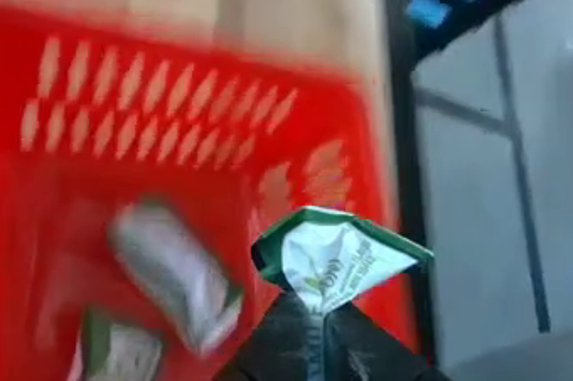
<question>I want to know how far the packet at (x=176, y=270) is from the camera.
a: 6.6 inches b: 12.6 inches</question>
<answer>a</answer>
<question>I need the width of the packet at (x=176, y=270).
a: 0.3 inches b: 0.5 inches c: 0.9 inches</question>
<answer>c</answer>
<question>How distant is the red basket at (x=113, y=115) from the packet at (x=176, y=270)?
a: 1.3 inches b: 0.9 inches c: 1.9 inches</question>
<answer>c</answer>
<question>What's the biggest dimension of the packet at (x=176, y=270)?
a: 2.0 inches b: 1.2 inches</question>
<answer>a</answer>
<question>How far is the red basket from me, looking through this camera?
a: 6.1 inches b: 1.3 inches c: 2.8 inches d: 0.6 inches</question>
<answer>a</answer>
